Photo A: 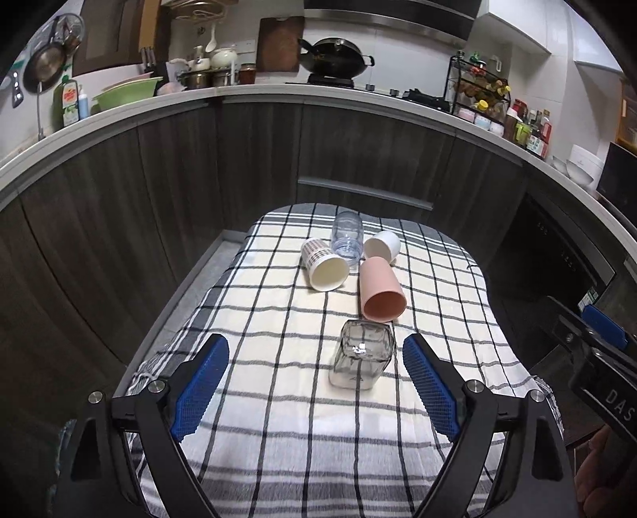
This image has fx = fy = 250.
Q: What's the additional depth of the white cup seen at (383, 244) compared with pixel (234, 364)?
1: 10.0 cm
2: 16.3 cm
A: 2
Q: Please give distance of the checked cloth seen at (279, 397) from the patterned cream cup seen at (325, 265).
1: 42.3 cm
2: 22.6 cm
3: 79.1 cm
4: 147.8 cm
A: 2
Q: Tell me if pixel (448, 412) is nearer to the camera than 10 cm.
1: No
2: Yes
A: 2
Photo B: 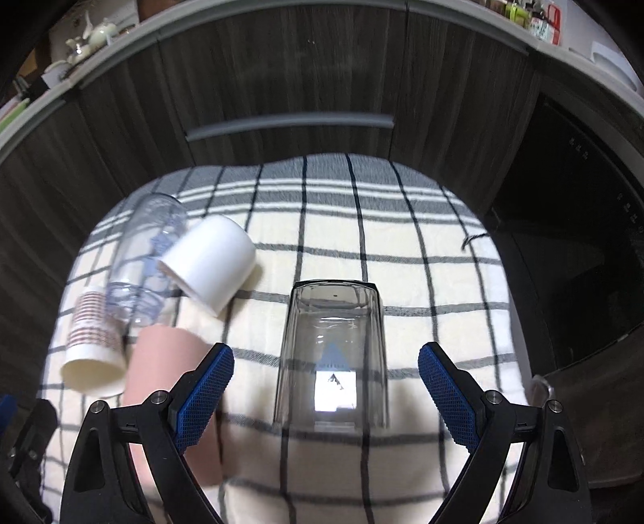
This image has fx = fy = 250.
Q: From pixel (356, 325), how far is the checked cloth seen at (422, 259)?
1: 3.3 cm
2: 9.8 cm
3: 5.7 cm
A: 2
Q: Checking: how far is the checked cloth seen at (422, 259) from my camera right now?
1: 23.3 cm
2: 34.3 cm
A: 1
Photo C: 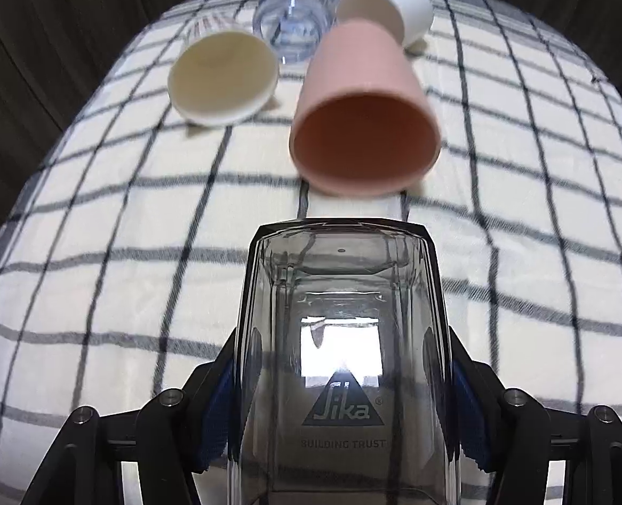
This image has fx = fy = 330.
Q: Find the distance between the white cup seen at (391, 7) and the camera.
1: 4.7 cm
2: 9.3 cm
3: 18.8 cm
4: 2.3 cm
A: 3
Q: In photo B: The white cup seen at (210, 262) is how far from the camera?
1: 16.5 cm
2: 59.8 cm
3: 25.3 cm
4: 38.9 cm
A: 1
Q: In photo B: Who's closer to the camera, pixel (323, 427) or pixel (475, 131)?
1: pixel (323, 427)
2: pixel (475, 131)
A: 1
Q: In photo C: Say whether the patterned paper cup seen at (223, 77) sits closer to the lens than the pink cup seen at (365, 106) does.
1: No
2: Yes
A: 1
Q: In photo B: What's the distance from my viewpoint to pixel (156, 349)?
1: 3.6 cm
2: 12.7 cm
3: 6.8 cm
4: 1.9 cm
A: 2
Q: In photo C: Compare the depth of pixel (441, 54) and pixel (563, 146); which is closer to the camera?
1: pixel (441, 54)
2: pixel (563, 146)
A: 2
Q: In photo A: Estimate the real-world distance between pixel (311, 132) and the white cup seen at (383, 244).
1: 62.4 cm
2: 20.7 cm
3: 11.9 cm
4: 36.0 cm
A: 1
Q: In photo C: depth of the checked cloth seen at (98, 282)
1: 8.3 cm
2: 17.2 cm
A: 2
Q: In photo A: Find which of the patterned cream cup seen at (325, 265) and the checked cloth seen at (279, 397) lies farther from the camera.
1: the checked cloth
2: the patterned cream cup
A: 2
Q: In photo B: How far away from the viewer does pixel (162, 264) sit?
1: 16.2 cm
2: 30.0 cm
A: 1
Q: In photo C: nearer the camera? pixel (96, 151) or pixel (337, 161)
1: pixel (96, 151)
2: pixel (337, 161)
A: 2
